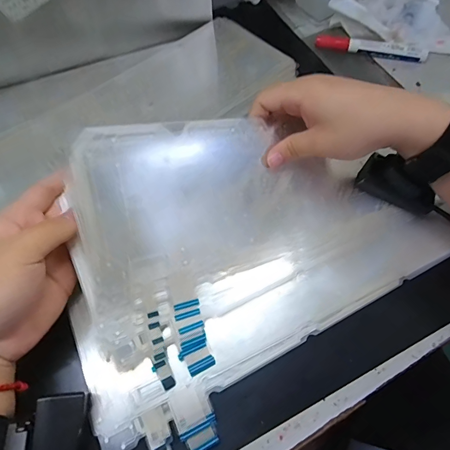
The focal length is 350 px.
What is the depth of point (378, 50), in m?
0.44
